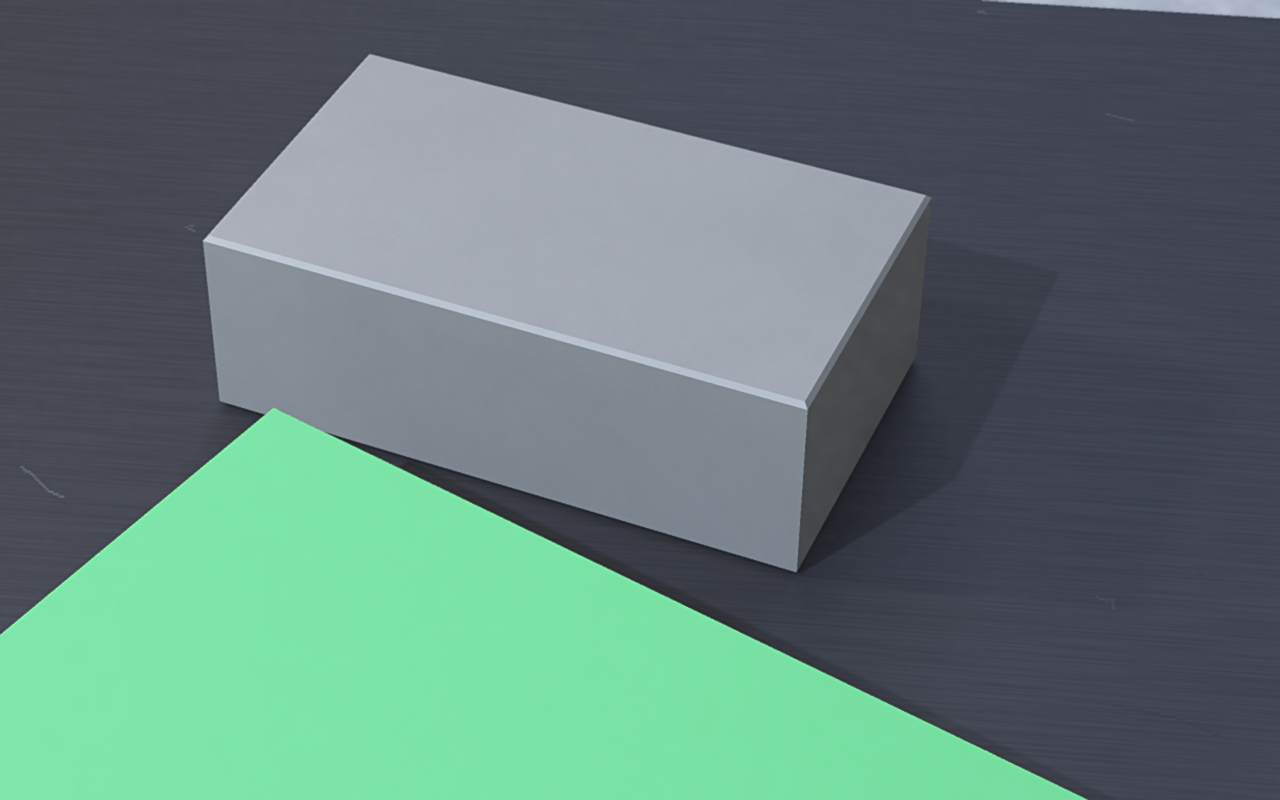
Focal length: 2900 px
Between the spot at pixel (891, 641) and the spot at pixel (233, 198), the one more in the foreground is the spot at pixel (891, 641).
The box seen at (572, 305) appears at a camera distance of 46.0 cm.
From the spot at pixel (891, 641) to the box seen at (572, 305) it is 7.3 cm.
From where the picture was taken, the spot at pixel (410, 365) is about 47.1 cm away.
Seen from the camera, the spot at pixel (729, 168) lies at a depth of 48.9 cm.
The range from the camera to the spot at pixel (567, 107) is 50.2 cm.
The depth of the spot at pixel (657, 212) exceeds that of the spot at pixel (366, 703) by 7.5 cm.
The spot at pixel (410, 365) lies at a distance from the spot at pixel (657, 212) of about 4.8 cm.
